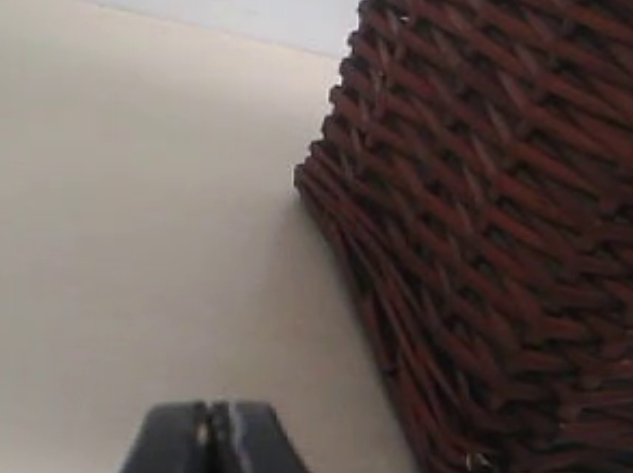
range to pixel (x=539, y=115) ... 35 cm
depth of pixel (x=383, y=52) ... 45 cm
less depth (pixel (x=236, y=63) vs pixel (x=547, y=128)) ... pixel (x=547, y=128)
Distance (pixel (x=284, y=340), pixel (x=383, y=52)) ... 13 cm
